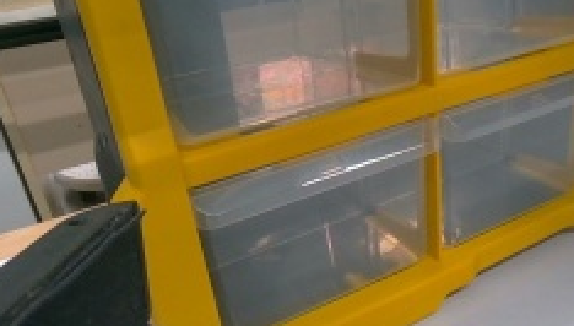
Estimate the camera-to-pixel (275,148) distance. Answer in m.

0.211 m

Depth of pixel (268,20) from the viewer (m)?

0.202 m

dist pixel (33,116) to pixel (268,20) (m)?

1.264 m

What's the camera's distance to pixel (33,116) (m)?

1.320 m

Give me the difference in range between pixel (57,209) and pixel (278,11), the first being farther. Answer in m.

1.203 m

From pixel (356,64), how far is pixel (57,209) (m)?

1.338 m

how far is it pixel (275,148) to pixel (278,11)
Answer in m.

0.052 m

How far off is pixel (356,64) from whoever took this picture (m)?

0.224 m

